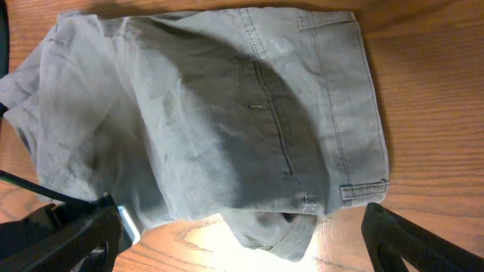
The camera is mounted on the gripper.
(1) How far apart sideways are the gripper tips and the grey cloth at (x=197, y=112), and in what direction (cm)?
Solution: left by 3.4 centimeters
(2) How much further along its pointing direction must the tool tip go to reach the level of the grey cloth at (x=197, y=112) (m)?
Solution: 0.116 meters
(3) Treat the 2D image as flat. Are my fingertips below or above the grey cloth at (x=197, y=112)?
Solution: below
